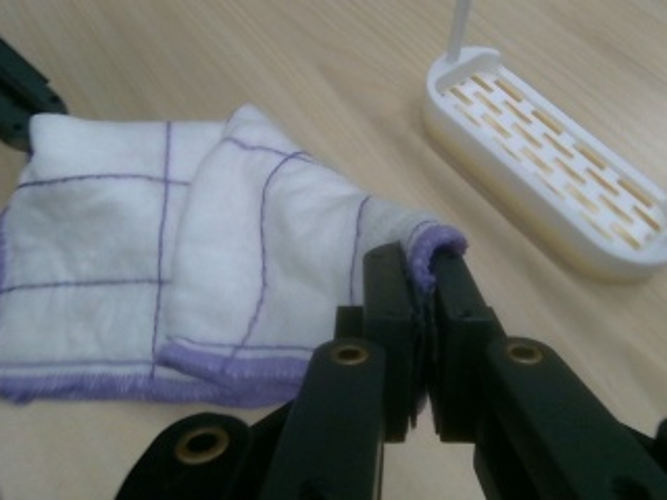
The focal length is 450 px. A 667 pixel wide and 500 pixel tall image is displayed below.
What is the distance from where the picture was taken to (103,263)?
20.4 cm

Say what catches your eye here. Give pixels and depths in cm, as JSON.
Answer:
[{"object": "tray", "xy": [553, 157], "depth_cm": 24.5}, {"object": "cloth", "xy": [228, 259], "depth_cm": 18.0}]

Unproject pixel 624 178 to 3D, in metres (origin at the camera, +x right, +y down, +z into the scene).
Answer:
(0.160, -0.039, 0.236)

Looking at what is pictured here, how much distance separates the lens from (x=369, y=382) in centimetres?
6.4

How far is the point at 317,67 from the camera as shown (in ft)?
0.975

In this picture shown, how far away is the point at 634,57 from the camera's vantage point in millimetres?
299

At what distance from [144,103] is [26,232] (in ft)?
0.373

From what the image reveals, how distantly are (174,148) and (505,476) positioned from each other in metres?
0.186

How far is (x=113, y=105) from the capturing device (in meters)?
0.284

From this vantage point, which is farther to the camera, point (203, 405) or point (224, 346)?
point (203, 405)

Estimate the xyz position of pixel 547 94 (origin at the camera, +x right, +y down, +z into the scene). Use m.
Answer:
(0.139, -0.101, 0.283)

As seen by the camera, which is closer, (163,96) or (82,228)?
(82,228)

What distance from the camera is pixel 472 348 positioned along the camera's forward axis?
0.074 metres

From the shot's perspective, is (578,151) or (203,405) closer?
(203,405)

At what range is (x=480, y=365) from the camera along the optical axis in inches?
2.80

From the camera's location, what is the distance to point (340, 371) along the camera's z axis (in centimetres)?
6.7

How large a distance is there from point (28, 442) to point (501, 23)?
1.202 ft

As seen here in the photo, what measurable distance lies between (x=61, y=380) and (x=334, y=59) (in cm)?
23.8
